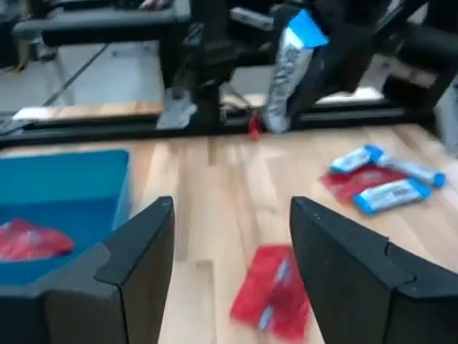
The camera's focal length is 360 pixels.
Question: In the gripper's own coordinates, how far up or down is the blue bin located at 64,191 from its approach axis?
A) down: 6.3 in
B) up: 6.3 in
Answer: A) down: 6.3 in

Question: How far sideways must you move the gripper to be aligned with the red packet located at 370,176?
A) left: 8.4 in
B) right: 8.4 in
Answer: B) right: 8.4 in

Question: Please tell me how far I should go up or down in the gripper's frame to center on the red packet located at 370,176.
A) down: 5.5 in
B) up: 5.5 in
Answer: A) down: 5.5 in

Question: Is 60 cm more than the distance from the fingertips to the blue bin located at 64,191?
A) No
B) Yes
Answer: B) Yes

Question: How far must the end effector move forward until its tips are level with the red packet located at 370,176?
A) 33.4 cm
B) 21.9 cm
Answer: A) 33.4 cm

